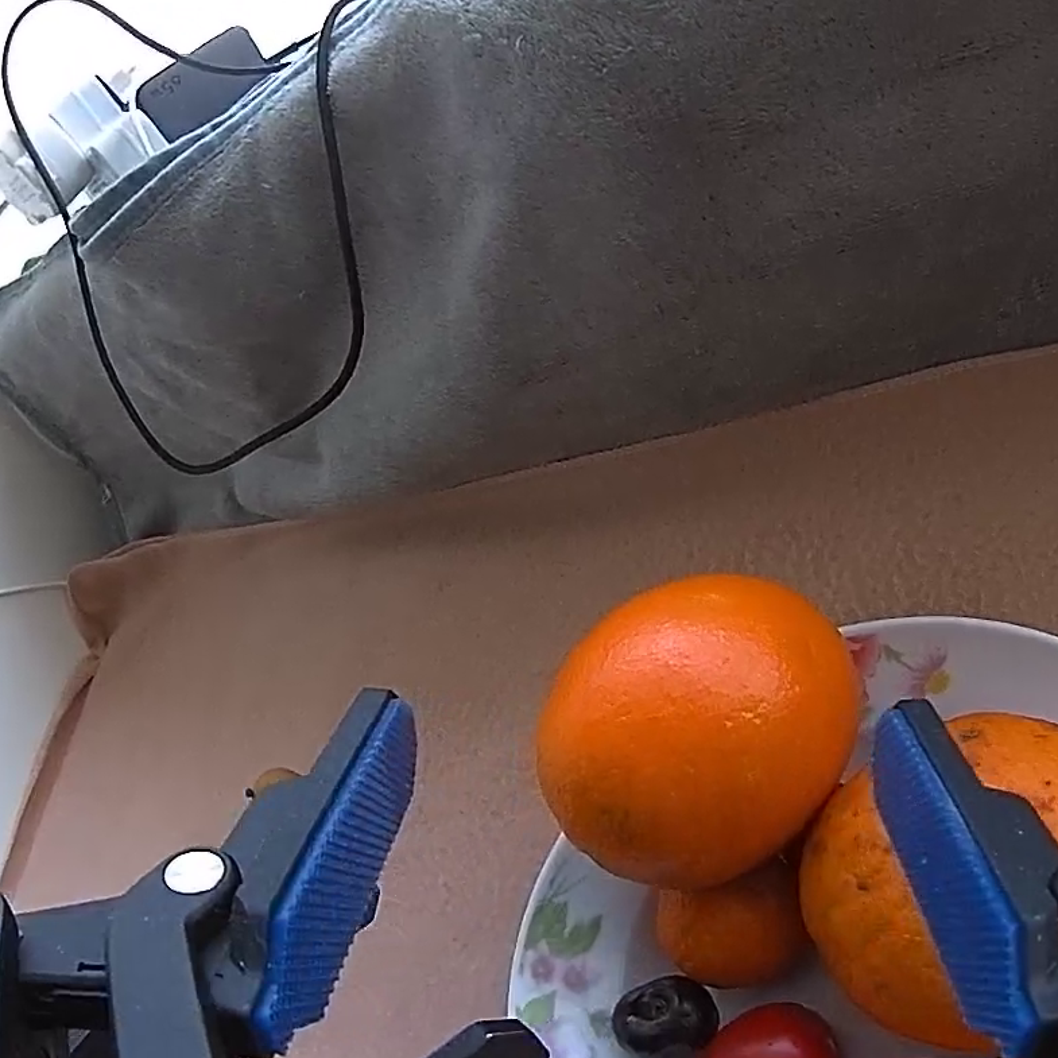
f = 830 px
Question: Would the NumPy slice img[:, img.shape[1] // 2:] include the large smooth orange at x=694, y=736?
Answer: yes

Question: To spot the large smooth orange at x=694, y=736 near the beginning of an edge-to-edge sweep of the photo, should the sweep begin at the left or right edge?
Answer: right

